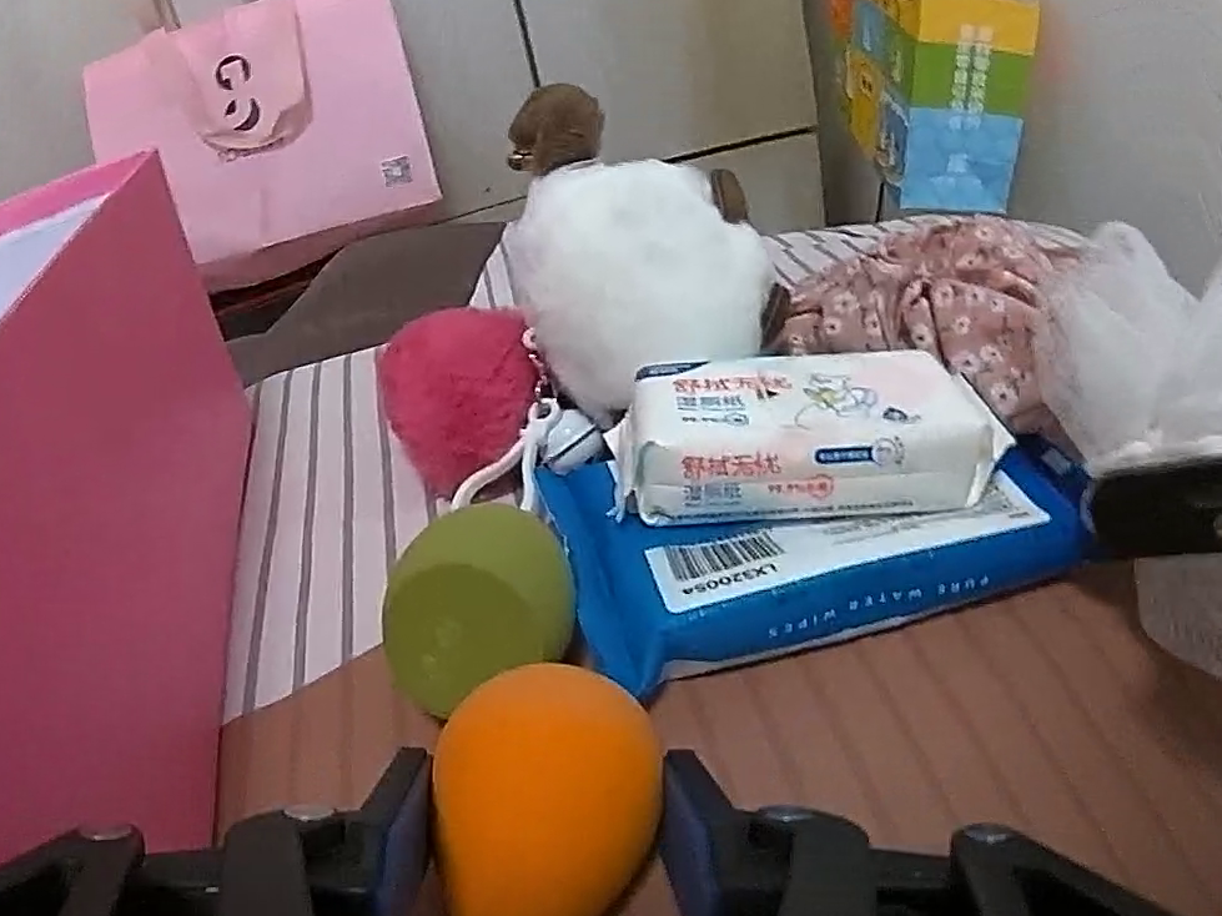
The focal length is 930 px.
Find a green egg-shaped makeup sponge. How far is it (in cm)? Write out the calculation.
Location: (482, 598)
Endpoints: (385, 647), (563, 555)
Span in pixels = √((563 − 385)² + (647 − 555)²) = 200 px
Real span ≈ 4.1 cm
Depth = focal length × real span / span in pixels = 930 × 4.1 / 200 = 19.1 cm
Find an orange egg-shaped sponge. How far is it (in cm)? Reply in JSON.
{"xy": [544, 766], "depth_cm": 13.6}
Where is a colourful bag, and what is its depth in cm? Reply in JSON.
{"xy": [281, 119], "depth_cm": 76.8}
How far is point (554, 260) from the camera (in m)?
0.232
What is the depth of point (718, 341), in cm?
22.5
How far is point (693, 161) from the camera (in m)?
1.024
